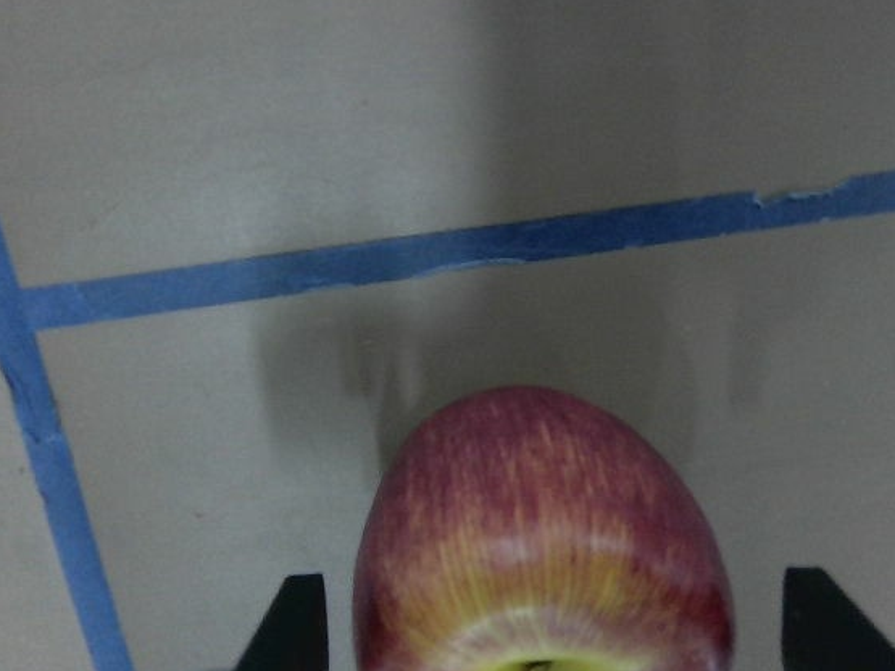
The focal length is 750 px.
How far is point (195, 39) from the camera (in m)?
0.16
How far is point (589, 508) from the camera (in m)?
0.13
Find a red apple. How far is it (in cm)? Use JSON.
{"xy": [539, 557], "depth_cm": 12.8}
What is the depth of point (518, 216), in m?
0.17
